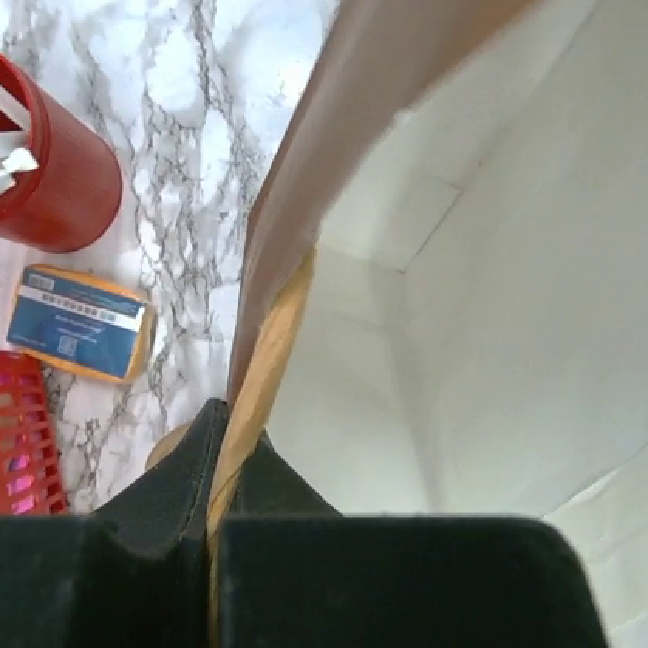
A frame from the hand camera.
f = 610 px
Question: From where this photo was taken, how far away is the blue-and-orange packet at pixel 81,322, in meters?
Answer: About 0.463 meters.

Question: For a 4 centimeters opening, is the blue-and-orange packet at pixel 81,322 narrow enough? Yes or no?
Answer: No.

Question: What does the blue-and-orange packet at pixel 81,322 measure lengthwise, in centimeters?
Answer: About 11.3 centimeters.

